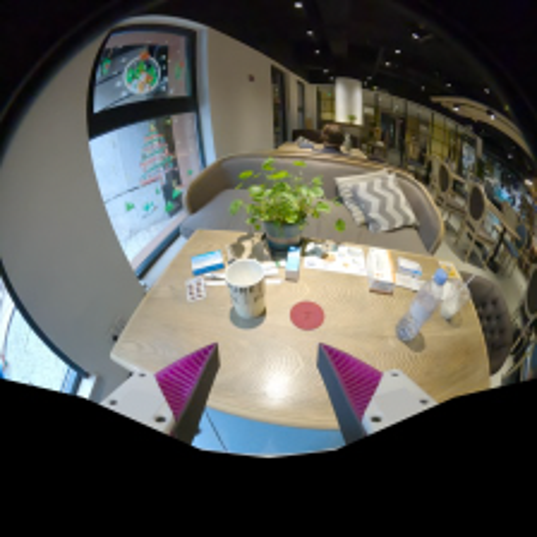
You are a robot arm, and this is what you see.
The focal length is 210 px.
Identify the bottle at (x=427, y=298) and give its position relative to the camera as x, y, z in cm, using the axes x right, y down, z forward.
[33.5, 6.6, 34.5]

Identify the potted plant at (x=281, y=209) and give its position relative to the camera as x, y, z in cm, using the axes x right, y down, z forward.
[3.5, -17.1, 60.7]

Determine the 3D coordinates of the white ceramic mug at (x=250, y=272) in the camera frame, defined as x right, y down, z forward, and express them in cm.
[-4.7, 1.1, 50.7]

